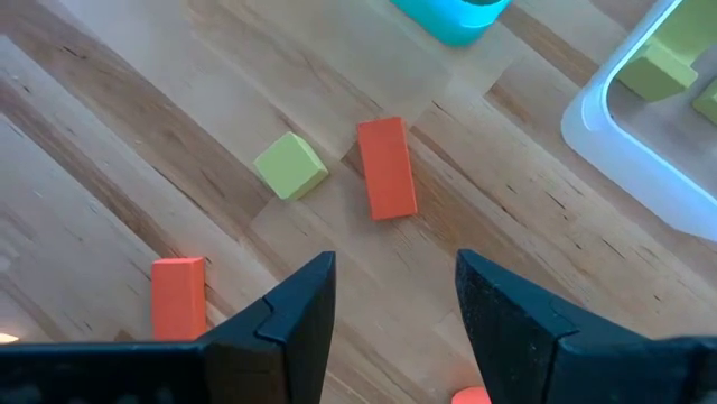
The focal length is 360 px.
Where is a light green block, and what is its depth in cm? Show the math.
Position in the image: (289, 166)
Opposite edges: (269, 184), (312, 150)
Size in the image = √((312 − 269)² + (184 − 150)²) = 55 px
Actual size ≈ 3.3 cm
Depth = focal length × actual size / size in the image = 360 × 3.3 / 55 = 21.6 cm
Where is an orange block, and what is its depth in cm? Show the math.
Position in the image: (382, 134)
Opposite edges: (379, 120), (394, 217)
Size in the image = √((394 − 379)² + (217 − 120)²) = 98 px
Actual size ≈ 6.0 cm
Depth = focal length × actual size / size in the image = 360 × 6.0 / 98 = 22.0 cm
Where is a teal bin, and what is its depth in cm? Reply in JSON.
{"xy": [456, 20], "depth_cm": 18.5}
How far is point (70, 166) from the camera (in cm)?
25.8
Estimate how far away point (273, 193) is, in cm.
24.6
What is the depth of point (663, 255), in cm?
22.5
